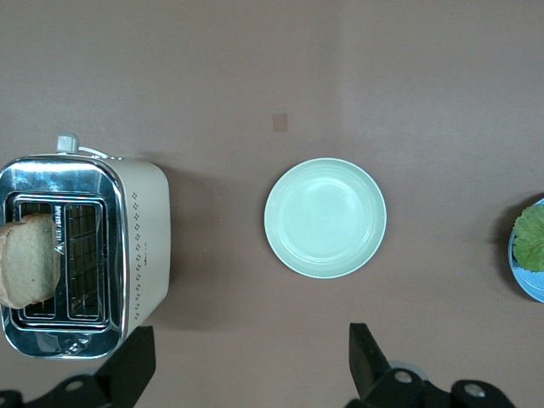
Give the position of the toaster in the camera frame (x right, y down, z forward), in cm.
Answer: (-17.3, 5.1, 42.3)
